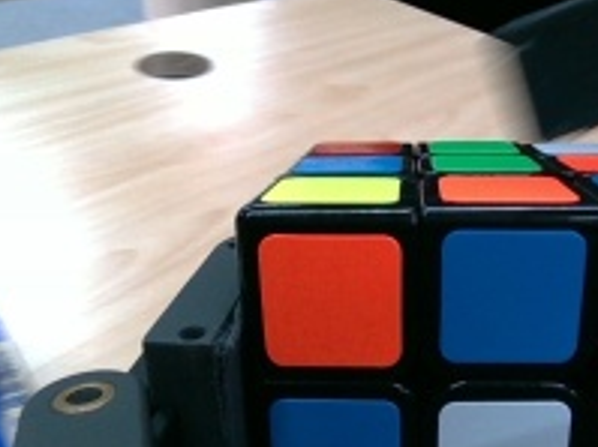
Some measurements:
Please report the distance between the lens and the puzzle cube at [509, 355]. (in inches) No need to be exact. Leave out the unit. 3
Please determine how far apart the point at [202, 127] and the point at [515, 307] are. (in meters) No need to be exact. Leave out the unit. 0.34
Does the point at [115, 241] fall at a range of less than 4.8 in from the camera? No.
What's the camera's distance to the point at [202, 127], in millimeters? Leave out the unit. 392
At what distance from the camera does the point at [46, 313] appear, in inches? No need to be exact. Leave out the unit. 10
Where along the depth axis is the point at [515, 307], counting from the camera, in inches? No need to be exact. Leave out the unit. 3
